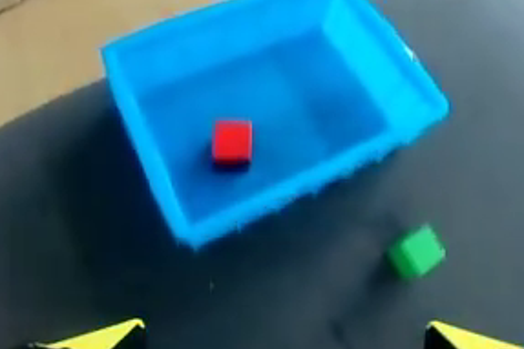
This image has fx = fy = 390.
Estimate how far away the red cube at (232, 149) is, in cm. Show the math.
True span ≈ 3.6 cm
Opposite edges: (232, 121), (232, 169)
Span in the image = 169 − 121 = 48 px
Distance from the camera = focal length × true span / span in the image = 390 × 3.6 / 48 = 29.2 cm
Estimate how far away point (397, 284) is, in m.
0.300
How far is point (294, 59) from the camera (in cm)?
35.7
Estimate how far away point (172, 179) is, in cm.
30.1
